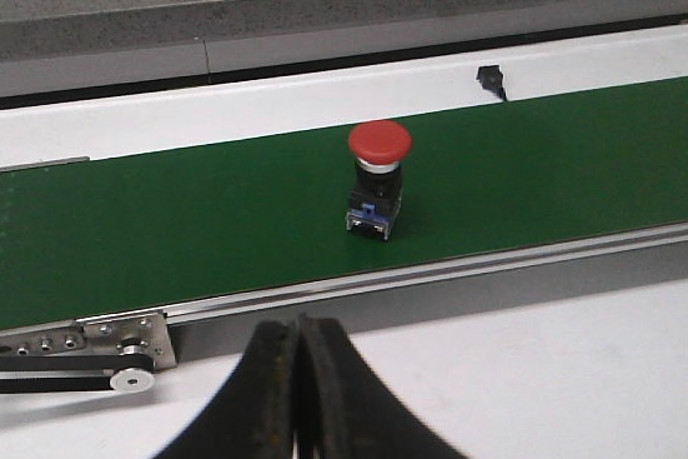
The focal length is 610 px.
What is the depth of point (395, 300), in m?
0.46
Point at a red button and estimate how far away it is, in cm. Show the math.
Location: (381, 141)
Endpoints: (348, 142), (412, 142)
Apparent span = 412 - 348 = 64 px
Real span ≈ 3.7 cm
Depth = focal length * real span / apparent span = 610 * 3.7 / 64 = 35.3 cm
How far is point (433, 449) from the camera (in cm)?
7.4
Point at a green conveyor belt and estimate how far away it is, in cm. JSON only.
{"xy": [191, 223], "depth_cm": 43.0}
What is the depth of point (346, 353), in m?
0.10
